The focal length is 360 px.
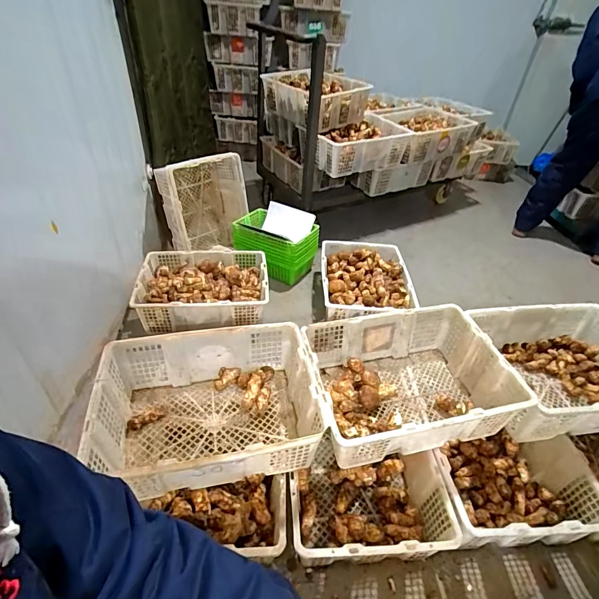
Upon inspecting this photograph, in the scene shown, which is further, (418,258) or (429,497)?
(418,258)

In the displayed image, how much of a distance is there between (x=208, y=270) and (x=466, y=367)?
3.376 ft

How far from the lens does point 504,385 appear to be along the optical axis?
87.9 centimetres

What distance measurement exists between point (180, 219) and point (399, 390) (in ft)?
3.535

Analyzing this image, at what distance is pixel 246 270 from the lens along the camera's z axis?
60.58 inches

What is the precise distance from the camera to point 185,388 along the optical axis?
988 mm

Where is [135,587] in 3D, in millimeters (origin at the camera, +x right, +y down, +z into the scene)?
(-133, 233, 293)

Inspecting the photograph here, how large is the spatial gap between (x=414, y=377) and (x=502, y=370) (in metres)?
0.248

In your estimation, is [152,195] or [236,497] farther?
[152,195]

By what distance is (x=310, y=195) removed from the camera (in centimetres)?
200.2

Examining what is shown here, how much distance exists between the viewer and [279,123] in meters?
1.950

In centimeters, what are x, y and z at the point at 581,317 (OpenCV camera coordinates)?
(91.2, 5.8, 117.2)

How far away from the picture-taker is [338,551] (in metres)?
0.720

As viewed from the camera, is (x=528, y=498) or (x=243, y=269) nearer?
(x=528, y=498)

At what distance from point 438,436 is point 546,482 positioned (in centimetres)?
43.6

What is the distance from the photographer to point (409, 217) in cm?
242.0

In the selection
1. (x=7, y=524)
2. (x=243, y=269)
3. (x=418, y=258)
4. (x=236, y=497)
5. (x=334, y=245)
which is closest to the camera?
(x=7, y=524)

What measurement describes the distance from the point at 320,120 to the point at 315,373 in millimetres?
1286

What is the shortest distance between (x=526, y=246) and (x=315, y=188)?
4.224 feet

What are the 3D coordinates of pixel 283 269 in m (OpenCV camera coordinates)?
(-0.073, -0.136, 1.644)

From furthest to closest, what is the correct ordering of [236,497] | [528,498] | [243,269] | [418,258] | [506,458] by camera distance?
[418,258]
[243,269]
[506,458]
[528,498]
[236,497]

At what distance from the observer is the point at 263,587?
0.344 meters

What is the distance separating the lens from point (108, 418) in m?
0.795
